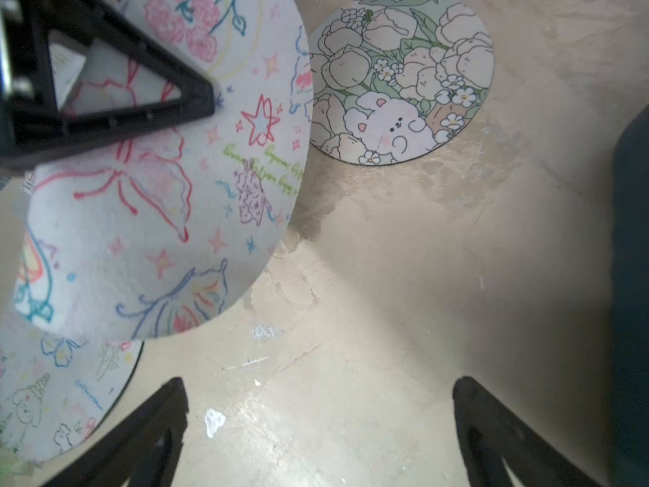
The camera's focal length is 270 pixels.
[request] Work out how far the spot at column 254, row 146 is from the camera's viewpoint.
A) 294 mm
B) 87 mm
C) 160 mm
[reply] C
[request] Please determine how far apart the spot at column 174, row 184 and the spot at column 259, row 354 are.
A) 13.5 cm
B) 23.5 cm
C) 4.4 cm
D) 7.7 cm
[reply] A
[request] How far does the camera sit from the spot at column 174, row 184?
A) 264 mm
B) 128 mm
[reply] B
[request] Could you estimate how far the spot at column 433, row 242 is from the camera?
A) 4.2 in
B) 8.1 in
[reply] B
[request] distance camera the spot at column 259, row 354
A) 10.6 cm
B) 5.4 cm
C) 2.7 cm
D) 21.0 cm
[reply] D
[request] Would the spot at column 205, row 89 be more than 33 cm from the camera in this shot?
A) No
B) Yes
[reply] A
